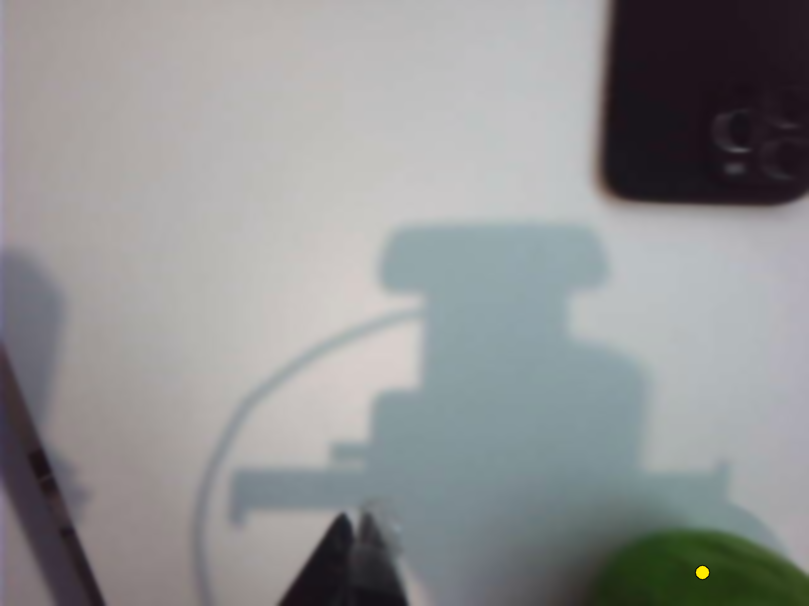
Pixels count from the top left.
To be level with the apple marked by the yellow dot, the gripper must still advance 1.7 in.
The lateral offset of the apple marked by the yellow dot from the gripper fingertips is 3.7 in to the right.
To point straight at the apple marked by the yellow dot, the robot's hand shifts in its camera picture down.
